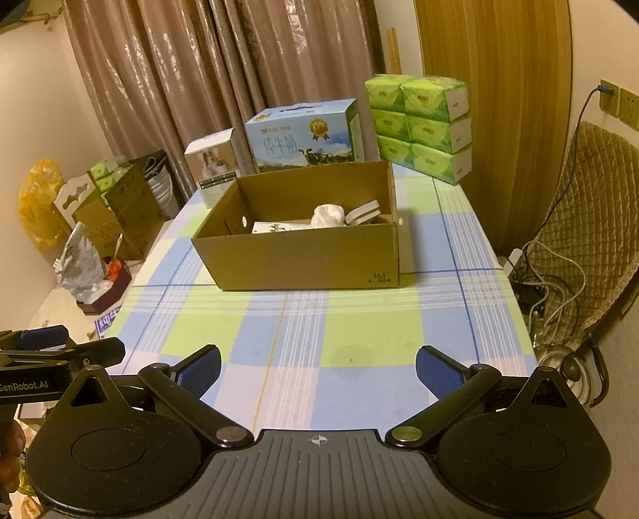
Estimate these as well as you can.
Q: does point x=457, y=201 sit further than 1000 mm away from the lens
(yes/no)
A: no
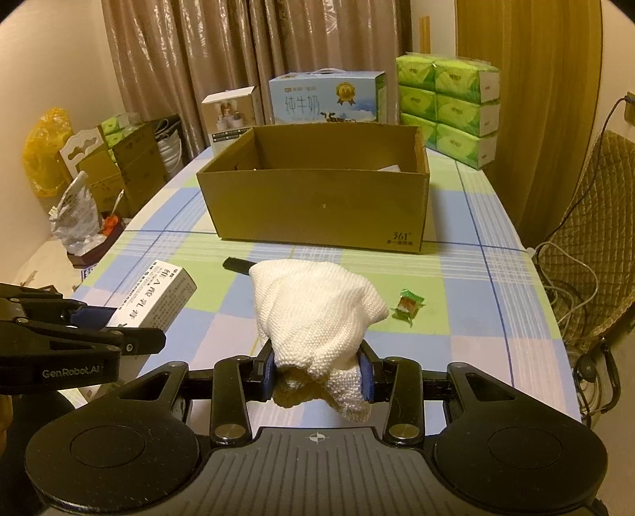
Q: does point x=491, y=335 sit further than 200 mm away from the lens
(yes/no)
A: yes
